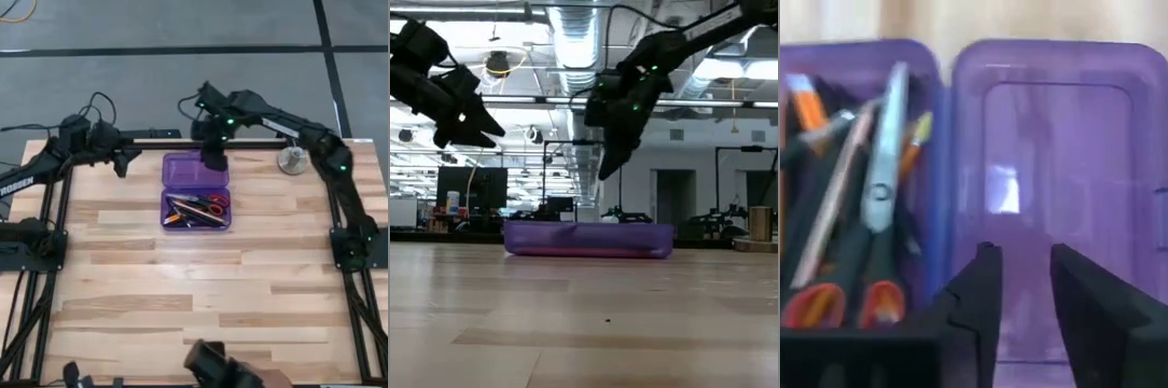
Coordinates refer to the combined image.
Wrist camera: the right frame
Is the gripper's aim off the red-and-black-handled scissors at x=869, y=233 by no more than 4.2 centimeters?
No.

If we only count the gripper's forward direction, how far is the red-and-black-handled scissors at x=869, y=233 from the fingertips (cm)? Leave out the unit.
10.1

